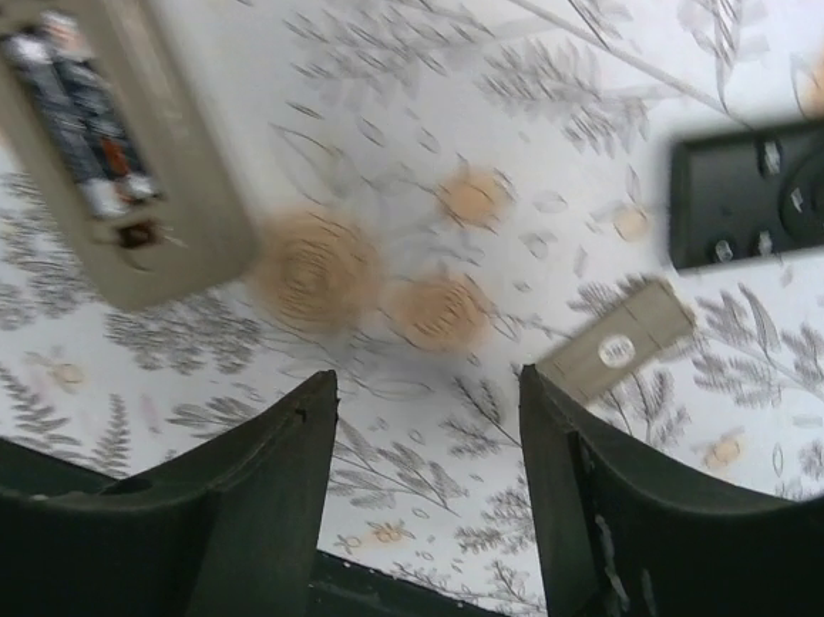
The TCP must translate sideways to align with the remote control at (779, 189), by 9.4 centimeters to the right.
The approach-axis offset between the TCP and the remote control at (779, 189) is 4.1 centimeters.
